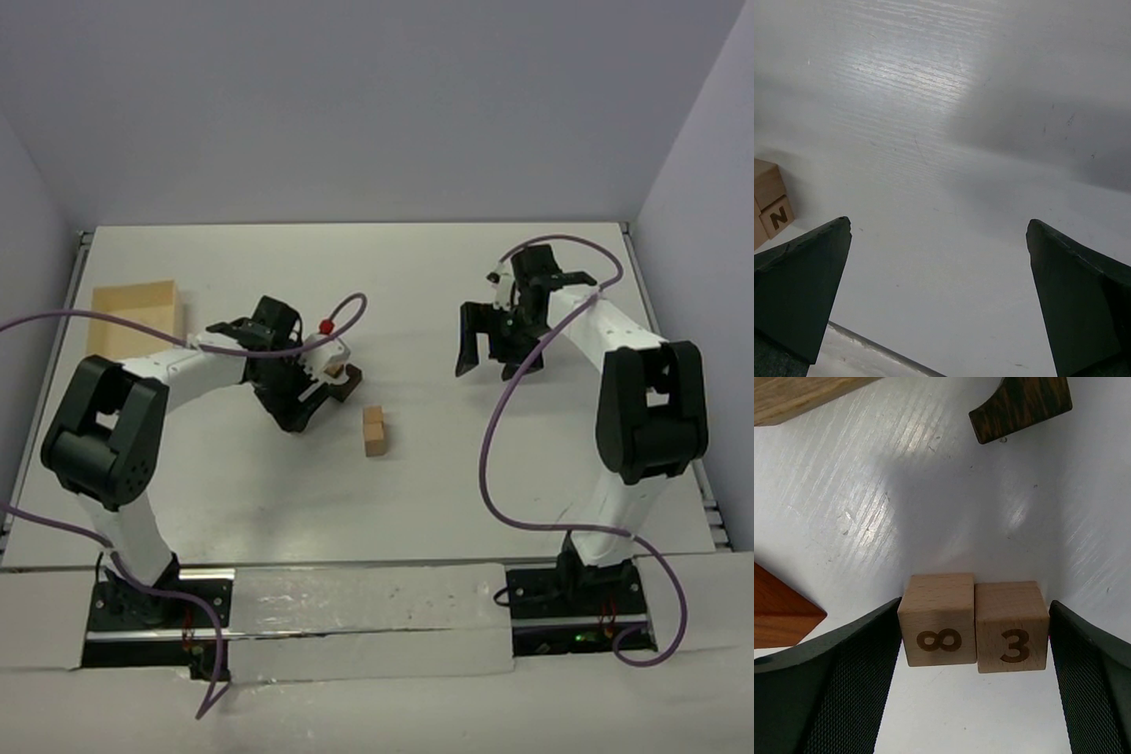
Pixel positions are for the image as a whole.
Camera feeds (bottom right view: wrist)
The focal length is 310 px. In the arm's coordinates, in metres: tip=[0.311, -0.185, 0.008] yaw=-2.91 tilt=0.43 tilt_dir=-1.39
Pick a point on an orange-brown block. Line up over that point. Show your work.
Orange-brown block: at (768, 611)
Spot straight below the gripper: (974, 603)
Error right in the image ~ -0.088 m
Error up in the image ~ 0.006 m, after correcting for the viewing angle (in raw pixels, the point is below the landing spot)
Image right, in the arm's axes = (cos(yaw), sin(yaw)) = (cos(-2.91), sin(-2.91)) = (-0.973, -0.230)
Image up, in the arm's axes = (-sin(yaw), cos(yaw)) = (0.230, -0.973)
Move = error right * image right + error up * image up = -0.088 * (-0.973, -0.230) + 0.006 * (0.230, -0.973) = (0.087, 0.014) m
New position = tip + move = (0.311, -0.185) + (0.087, 0.014) = (0.398, -0.171) m
Distance to move = sqrt(0.087**2 + 0.014**2) = 0.088 m
Lined up already (within 0.02 m)? 0.088 >= 0.02, so no
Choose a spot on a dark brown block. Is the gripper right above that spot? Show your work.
Dark brown block: at (1020, 407)
Spot straight below the gripper: (974, 603)
Error right in the image ~ 0.014 m
Error up in the image ~ 0.084 m
Image right, in the arm's axes = (cos(yaw), sin(yaw)) = (cos(-2.91), sin(-2.91)) = (-0.973, -0.230)
Image up, in the arm's axes = (-sin(yaw), cos(yaw)) = (0.230, -0.973)
Move = error right * image right + error up * image up = 0.014 * (-0.973, -0.230) + 0.084 * (0.230, -0.973) = (0.006, -0.085) m
New position = tip + move = (0.311, -0.185) + (0.006, -0.085) = (0.317, -0.270) m
Distance to move = sqrt(0.006**2 + (-0.085)**2) = 0.085 m
Lined up (within 0.02 m)? 0.085 >= 0.02, so no
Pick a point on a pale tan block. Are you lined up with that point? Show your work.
Pale tan block: at (791, 394)
Spot straight below the gripper: (974, 603)
Error right in the image ~ -0.057 m
Error up in the image ~ 0.088 m
Image right, in the arm's axes = (cos(yaw), sin(yaw)) = (cos(-2.91), sin(-2.91)) = (-0.973, -0.230)
Image up, in the arm's axes = (-sin(yaw), cos(yaw)) = (0.230, -0.973)
Move = error right * image right + error up * image up = -0.057 * (-0.973, -0.230) + 0.088 * (0.230, -0.973) = (0.076, -0.073) m
New position = tip + move = (0.311, -0.185) + (0.076, -0.073) = (0.387, -0.258) m
Distance to move = sqrt(0.076**2 + (-0.073)**2) = 0.105 m
Lined up (within 0.02 m)? 0.105 >= 0.02, so no
